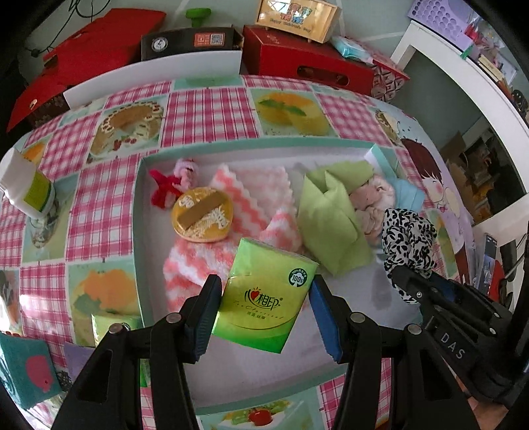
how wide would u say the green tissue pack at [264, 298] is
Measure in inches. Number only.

2

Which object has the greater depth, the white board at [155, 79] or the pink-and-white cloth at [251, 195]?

white board

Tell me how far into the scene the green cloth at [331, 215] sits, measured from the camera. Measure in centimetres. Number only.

17

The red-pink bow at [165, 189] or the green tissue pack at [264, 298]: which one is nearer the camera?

green tissue pack

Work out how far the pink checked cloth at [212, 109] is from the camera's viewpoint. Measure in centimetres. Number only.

24

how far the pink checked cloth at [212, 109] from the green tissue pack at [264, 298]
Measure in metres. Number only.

0.25

